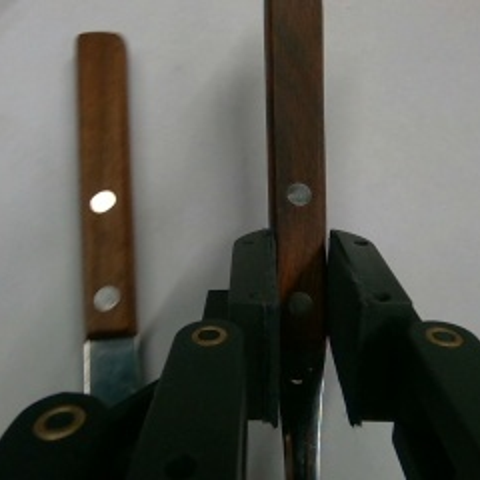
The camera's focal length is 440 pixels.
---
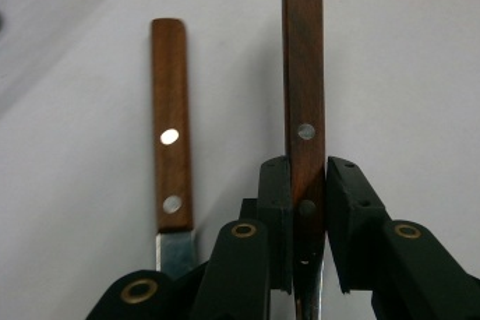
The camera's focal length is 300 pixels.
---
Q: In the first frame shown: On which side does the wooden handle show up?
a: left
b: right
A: a: left
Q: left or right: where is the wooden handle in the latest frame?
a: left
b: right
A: a: left
